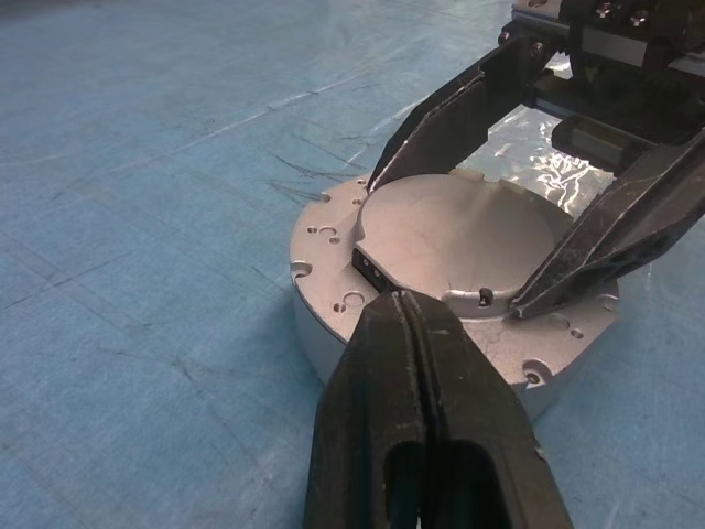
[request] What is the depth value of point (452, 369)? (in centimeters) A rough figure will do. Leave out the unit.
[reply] 7
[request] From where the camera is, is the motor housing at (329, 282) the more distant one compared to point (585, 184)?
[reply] no
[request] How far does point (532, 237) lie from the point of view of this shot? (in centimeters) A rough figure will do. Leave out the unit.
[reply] 12
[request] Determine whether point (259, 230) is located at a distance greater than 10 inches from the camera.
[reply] no
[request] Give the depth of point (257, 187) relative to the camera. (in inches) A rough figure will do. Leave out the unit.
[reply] 8
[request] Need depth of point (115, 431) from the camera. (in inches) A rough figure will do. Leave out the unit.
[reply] 5
